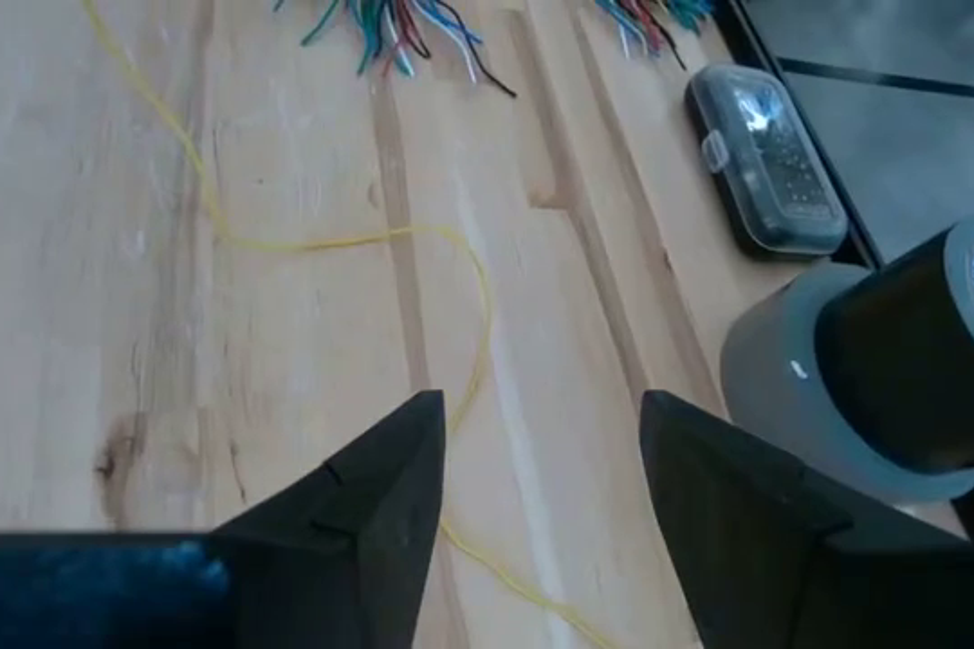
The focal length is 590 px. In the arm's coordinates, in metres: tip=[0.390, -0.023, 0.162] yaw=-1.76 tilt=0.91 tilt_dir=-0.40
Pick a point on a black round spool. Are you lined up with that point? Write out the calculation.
Black round spool: at (946, 334)
Going straight down, the gripper lands at: (418, 552)
Error right in the image ≈ 0.198 m
Error up in the image ≈ 0.076 m
Image right, in the arm's axes = (cos(yaw), sin(yaw)) = (cos(-1.76), sin(-1.76)) = (-0.188, -0.982)
Image up, in the arm's axes = (-sin(yaw), cos(yaw)) = (0.982, -0.188)
Move = error right × image right + error up × image up = 0.198 × (-0.188, -0.982) + 0.076 × (0.982, -0.188) = (0.037, -0.209) m
New position = tip + move = (0.390, -0.023) + (0.037, -0.209) = (0.427, -0.232) m
Length of the move = √(0.037² + (-0.209)²) = 0.212 m
Lined up (within 0.02 m)? 0.212 ≥ 0.02, so no
